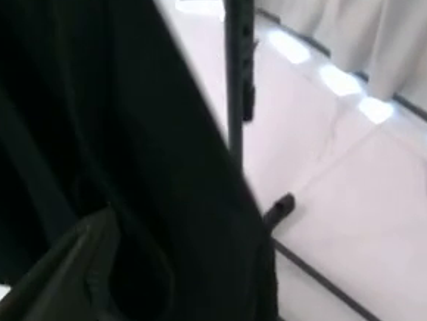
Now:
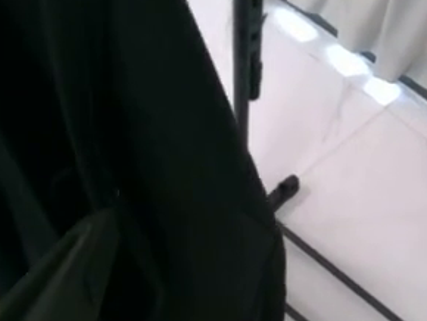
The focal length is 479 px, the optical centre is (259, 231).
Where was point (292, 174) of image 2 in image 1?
[288, 192]
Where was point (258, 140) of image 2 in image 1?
[254, 161]
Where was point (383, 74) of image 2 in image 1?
[376, 93]
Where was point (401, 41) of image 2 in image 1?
[393, 61]
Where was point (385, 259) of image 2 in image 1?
[381, 275]
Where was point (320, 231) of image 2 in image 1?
[316, 249]
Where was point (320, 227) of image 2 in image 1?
[316, 244]
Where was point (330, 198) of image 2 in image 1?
[326, 215]
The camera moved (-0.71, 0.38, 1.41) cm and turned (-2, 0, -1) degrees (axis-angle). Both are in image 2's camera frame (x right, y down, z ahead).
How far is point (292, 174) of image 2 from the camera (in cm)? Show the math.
Match in image 1: (288, 192)
Lens distortion: small
Without the rotation = (288, 192) rotated by (2, 0, 1) degrees = (289, 176)
Shift in x = 289 - 292 = -3 px, too small to triangulate
Depth ≈ 124.3 cm
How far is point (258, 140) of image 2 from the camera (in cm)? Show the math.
Match in image 1: (254, 161)
Lens distortion: small
Without the rotation = (254, 161) rotated by (2, 0, 1) degrees = (255, 144)
Shift in y = 144 - 140 = 4 px, too small to triangulate
Depth ≈ 129.5 cm
